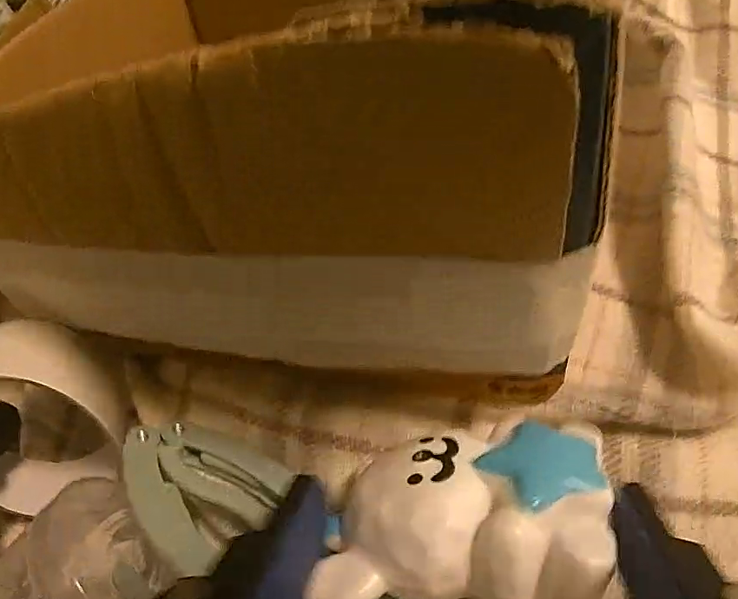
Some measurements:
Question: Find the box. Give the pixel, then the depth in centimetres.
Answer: (x=296, y=182), 9.4 cm

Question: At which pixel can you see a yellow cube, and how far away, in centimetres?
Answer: Not in this picture

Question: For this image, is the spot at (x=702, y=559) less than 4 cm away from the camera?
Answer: No

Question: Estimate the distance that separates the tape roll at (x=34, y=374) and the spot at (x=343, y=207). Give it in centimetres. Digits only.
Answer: 13.0

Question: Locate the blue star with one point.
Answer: (x=543, y=464)

